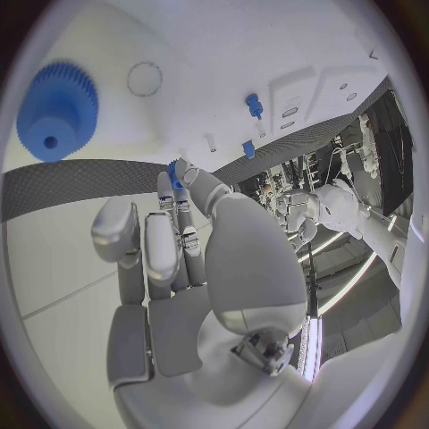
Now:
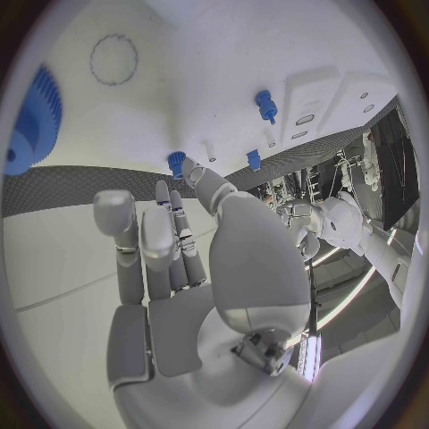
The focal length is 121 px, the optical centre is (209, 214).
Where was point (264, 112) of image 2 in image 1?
[253, 110]
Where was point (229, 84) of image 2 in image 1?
[224, 92]
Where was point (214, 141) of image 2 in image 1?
[214, 135]
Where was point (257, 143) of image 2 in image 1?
[251, 134]
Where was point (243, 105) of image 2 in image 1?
[236, 106]
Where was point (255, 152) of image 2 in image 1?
[249, 142]
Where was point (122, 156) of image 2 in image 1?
[140, 151]
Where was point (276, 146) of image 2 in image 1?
[267, 136]
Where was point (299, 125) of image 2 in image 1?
[286, 117]
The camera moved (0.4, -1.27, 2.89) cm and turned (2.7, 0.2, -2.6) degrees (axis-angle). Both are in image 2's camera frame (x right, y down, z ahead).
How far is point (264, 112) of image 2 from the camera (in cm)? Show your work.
Match in image 1: (253, 110)
Lens distortion: too large to triangulate
Depth ≈ 7.6 cm
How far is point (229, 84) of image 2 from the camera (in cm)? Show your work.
Match in image 1: (224, 92)
Lens distortion: too large to triangulate
Depth ≈ 6.3 cm
